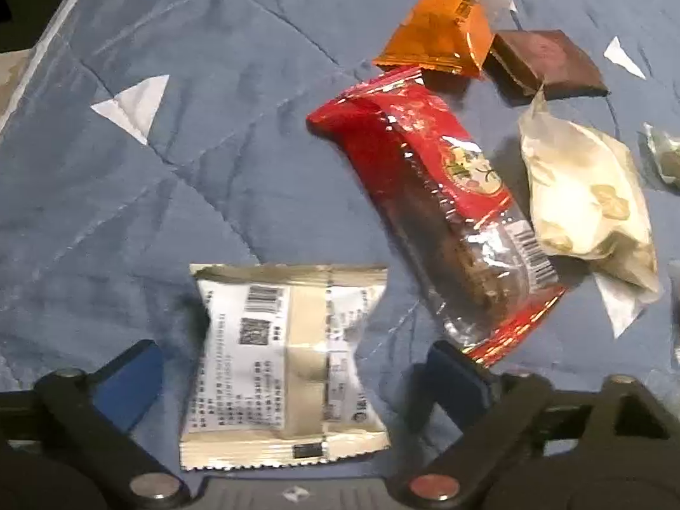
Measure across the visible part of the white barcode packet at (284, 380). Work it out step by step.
Physical span ≈ 6.5 cm
Endpoints: (284, 466), (285, 264)
Span in the image = √((285 − 284)² + (466 − 264)²) = 202 px
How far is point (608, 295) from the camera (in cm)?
17.7
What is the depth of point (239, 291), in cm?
14.9
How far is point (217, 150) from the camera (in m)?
0.20
